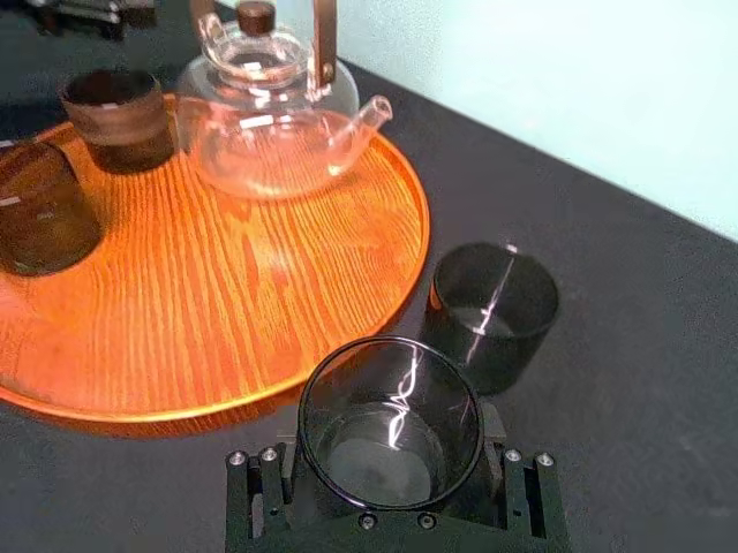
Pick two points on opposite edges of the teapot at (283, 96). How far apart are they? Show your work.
Actual size ≈ 11.7 cm
Edge pixels: (282, 27), (285, 198)
Size in pixels = √((285 - 282)² + (198 - 27)²) = 171 px
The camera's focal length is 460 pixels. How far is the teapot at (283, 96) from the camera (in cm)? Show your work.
Depth = focal length · actual size / size in pixels = 460 · 11.7 / 171 = 31.5 cm
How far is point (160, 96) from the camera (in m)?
0.352
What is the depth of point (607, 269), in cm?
32.5
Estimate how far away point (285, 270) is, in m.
0.307
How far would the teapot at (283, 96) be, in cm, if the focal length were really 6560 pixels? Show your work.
Depth = focal length · actual size / size in pixels = 6560 · 11.7 / 171 = 448.8 cm
